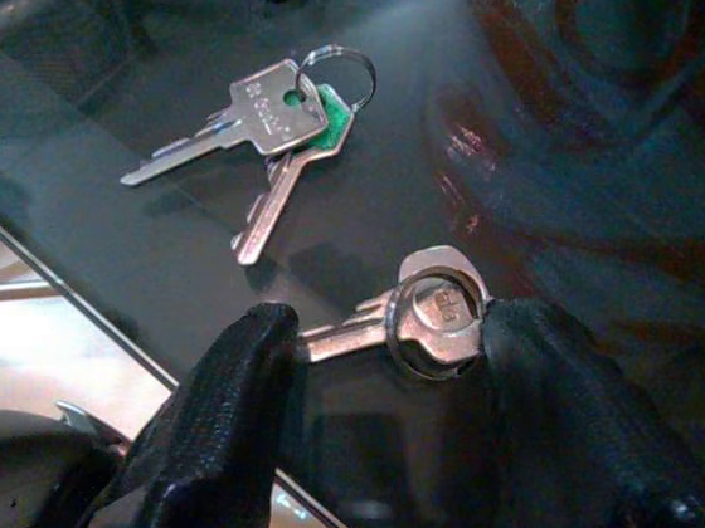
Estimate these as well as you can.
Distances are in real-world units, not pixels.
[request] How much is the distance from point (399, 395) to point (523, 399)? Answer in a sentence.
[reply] Between point (399, 395) and point (523, 399), the distance is 3.1 cm.
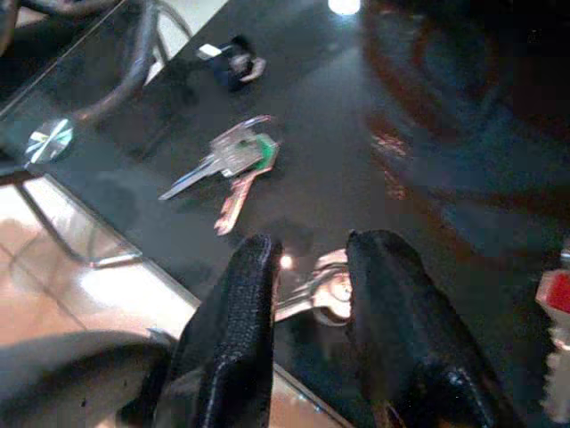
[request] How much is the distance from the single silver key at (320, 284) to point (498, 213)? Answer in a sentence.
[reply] Between the single silver key at (320, 284) and point (498, 213), the distance is 7.5 cm.
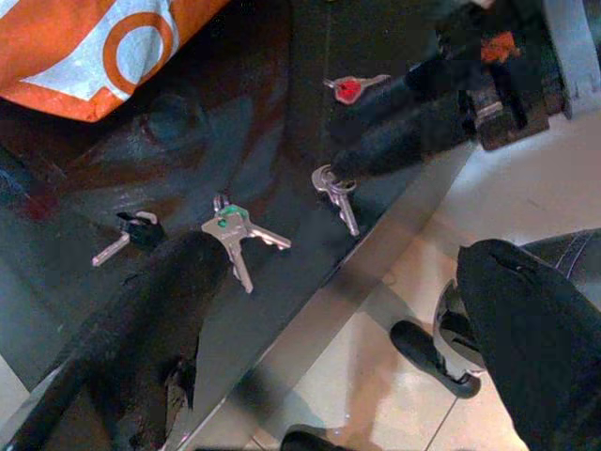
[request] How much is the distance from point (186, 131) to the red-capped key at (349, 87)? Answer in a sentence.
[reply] Between point (186, 131) and the red-capped key at (349, 87), the distance is 12.7 cm.
